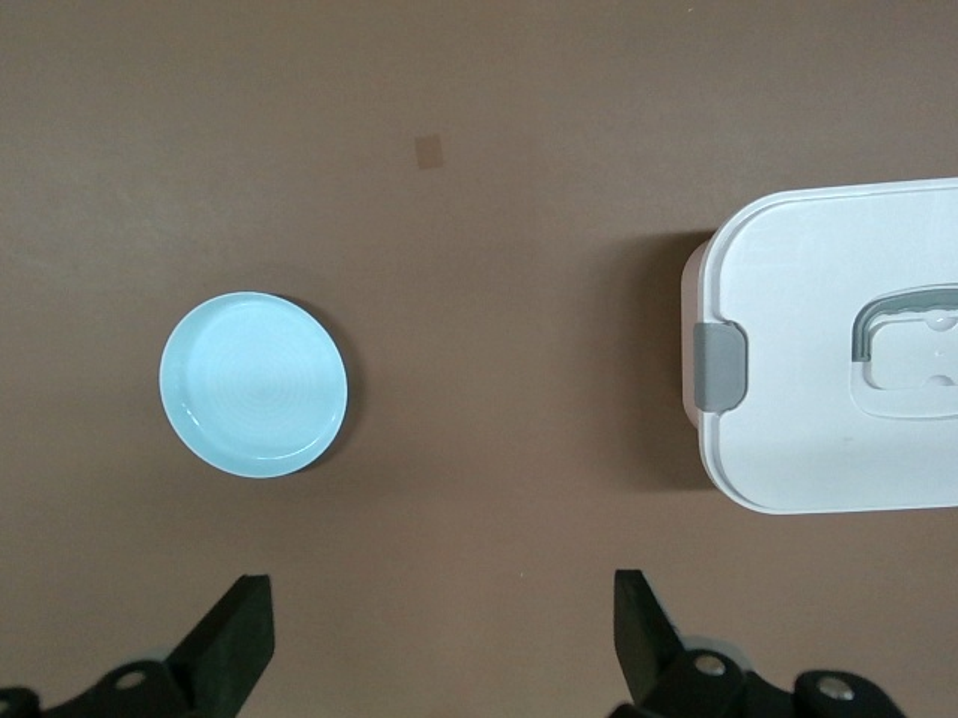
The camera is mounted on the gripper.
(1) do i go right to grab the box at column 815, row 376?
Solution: yep
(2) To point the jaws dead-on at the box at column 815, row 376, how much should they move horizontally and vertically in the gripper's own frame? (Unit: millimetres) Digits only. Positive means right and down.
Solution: [248, -32]
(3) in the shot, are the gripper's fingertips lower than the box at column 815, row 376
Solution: yep
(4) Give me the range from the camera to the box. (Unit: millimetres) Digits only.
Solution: 414
